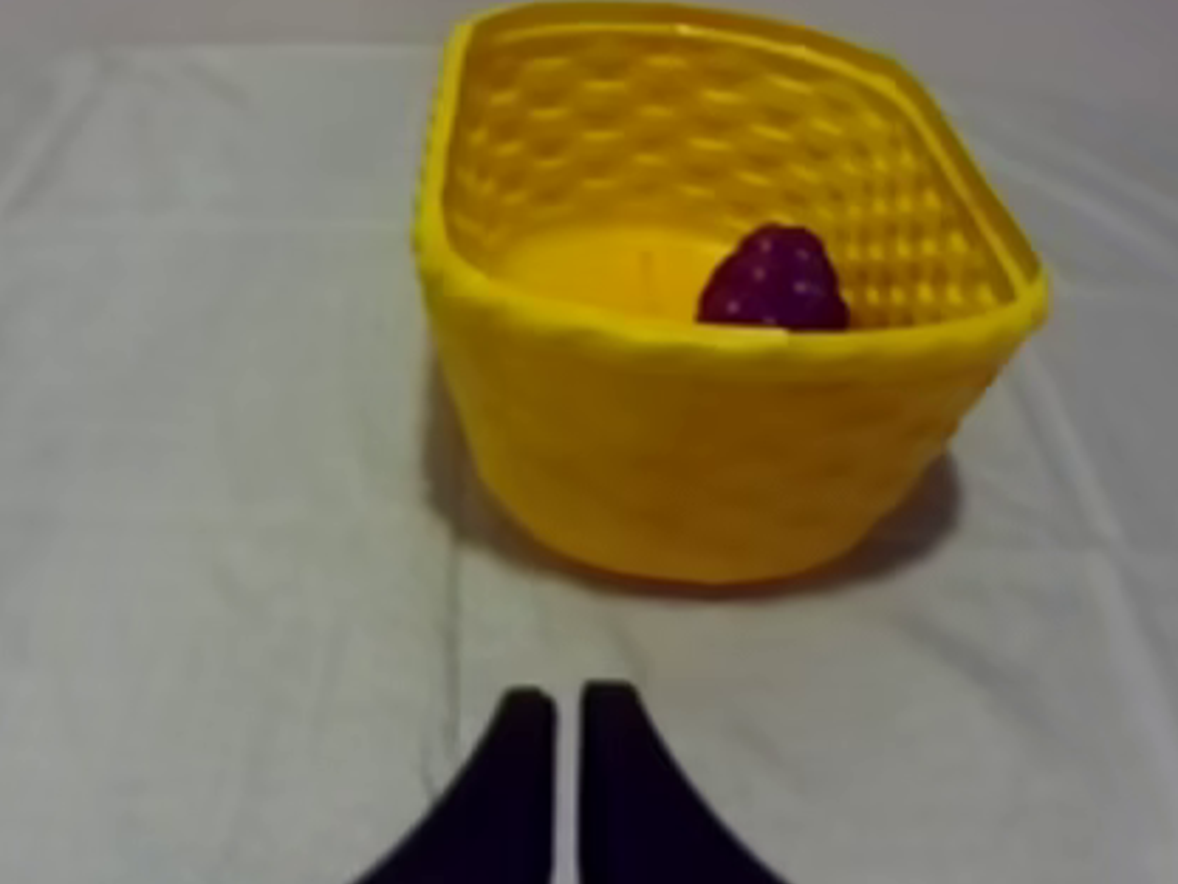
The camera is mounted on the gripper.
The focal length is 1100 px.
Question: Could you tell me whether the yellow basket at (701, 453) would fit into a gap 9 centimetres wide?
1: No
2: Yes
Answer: 1

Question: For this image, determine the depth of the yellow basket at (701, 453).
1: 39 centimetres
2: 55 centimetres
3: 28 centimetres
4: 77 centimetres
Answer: 3

